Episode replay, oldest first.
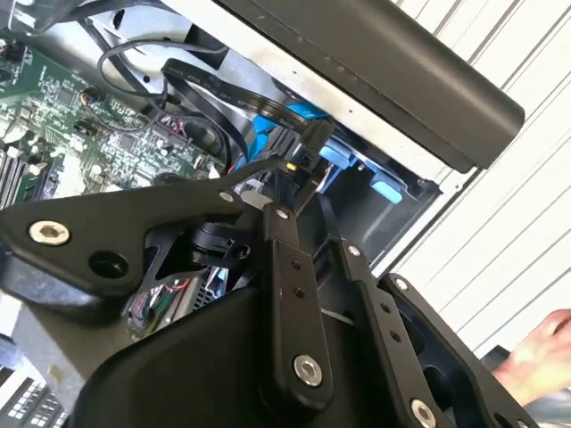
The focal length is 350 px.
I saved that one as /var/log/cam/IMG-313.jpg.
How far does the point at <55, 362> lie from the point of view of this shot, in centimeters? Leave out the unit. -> 6.2
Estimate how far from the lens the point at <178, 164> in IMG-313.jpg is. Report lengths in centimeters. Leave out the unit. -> 31.5
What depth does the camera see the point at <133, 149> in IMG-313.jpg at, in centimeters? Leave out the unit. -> 31.0
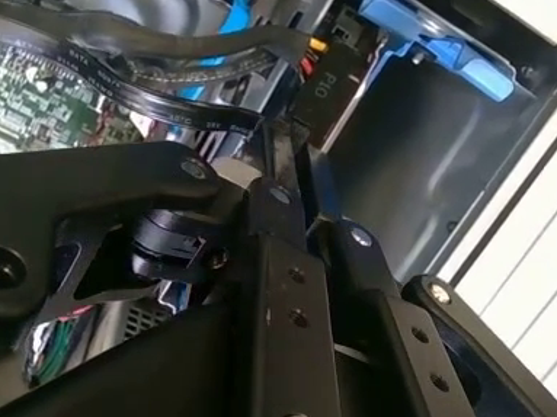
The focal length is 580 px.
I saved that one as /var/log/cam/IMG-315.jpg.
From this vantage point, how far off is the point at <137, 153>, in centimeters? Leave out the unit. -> 11.1
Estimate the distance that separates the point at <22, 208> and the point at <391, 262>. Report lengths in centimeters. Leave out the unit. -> 14.6
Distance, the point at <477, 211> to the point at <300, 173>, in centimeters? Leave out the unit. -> 5.7
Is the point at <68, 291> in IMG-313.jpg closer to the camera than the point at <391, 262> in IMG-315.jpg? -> Yep.
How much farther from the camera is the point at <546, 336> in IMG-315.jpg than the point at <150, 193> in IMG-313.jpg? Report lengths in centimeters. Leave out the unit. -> 30.6
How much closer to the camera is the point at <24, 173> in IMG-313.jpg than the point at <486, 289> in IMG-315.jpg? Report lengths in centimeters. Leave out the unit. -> 8.0
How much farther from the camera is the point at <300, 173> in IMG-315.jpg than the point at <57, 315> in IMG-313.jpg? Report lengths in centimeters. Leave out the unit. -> 8.5
